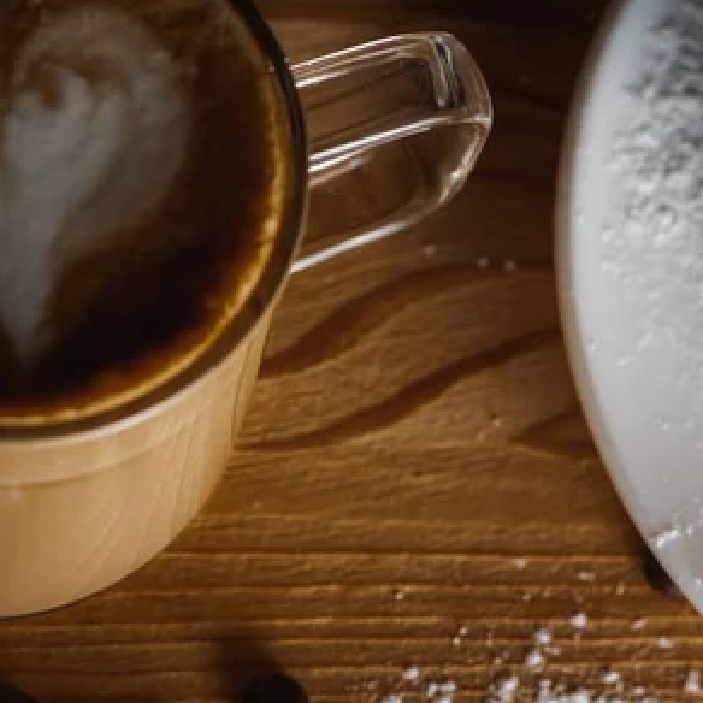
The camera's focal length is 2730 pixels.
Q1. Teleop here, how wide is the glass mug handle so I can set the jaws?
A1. 2.4 cm

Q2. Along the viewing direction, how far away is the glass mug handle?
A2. 30.6 cm

